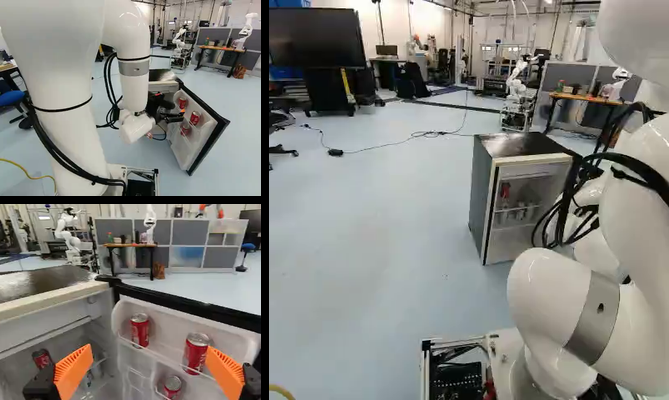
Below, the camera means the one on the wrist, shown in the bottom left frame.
Say the depth of the outer can at (195, 352). Tell me briefly.
The camera is separated from the outer can at (195, 352) by 32.3 centimeters.
Say the depth of the open fridge door at (193, 308). Tell me briefly.
The camera is separated from the open fridge door at (193, 308) by 33.8 centimeters.
Say the depth of pixel (156, 391). Tell me briefly.
The camera is separated from pixel (156, 391) by 46.7 centimeters.
